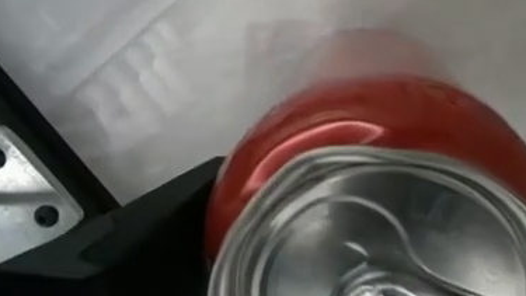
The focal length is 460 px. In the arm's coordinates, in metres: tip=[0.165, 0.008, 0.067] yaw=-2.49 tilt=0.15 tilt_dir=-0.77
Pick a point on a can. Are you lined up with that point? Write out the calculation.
Can: pixel (389, 250)
Spot straight below the gripper: (374, 174)
Error right in the image ≈ 0.001 m
Error up in the image ≈ -0.001 m
Image right, in the arm's axes = (cos(yaw), sin(yaw)) = (cos(-2.49), sin(-2.49)) = (-0.795, -0.606)
Image up, in the arm's axes = (-sin(yaw), cos(yaw)) = (0.606, -0.795)
Move = error right × image right + error up × image up = 0.001 × (-0.795, -0.606) + (-0.001) × (0.606, -0.795) = (-0.001, 0.000) m
Target = tip + move = (0.165, 0.008) + (-0.001, 0.000) = (0.164, 0.008) m
Distance to move = √((-0.001)² + 0.000²) = 0.001 m
Lined up (within 0.02 m)? 0.001 < 0.02, so yes
